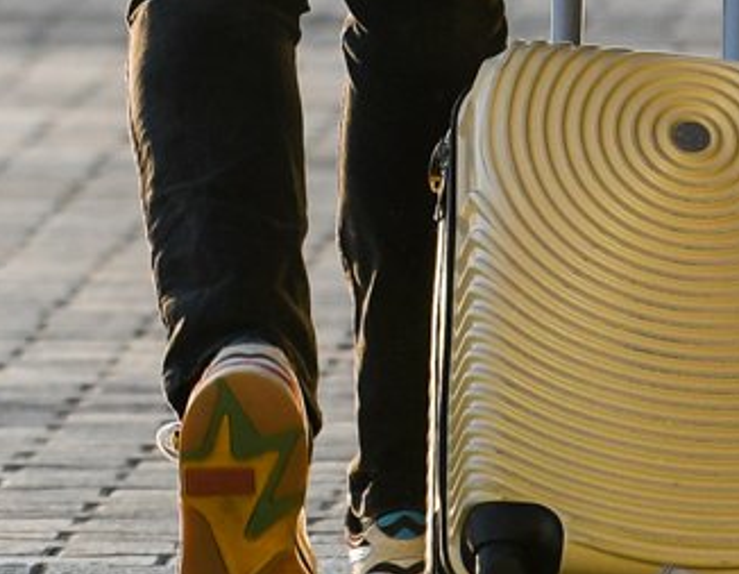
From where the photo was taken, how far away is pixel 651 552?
7556mm

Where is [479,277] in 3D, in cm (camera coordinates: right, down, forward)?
(10, -1, 774)

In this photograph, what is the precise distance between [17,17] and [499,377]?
10.1m

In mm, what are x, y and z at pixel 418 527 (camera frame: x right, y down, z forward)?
(53, 259, 8826)

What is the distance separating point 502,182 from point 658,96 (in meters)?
0.17

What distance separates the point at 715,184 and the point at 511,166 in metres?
0.20

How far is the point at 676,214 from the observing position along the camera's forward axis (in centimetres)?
770

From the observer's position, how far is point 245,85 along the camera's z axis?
26.8 ft

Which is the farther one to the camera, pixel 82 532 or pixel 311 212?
pixel 311 212

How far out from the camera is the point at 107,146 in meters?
15.0

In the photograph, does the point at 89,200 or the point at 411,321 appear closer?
the point at 411,321

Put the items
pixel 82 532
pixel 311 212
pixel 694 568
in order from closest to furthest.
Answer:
pixel 694 568 → pixel 82 532 → pixel 311 212

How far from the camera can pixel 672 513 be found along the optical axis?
761 centimetres

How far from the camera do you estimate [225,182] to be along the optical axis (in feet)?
26.6

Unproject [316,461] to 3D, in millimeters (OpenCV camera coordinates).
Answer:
(-68, 224, 10512)

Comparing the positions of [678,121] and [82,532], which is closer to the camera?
[678,121]

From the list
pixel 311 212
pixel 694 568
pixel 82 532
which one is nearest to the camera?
pixel 694 568

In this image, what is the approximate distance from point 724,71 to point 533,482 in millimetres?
465

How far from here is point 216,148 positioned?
8.13 m

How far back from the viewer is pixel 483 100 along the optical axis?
25.6 ft

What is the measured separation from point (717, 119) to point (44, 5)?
1036 centimetres

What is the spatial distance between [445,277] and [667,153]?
0.91ft

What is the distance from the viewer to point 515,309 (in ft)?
25.3
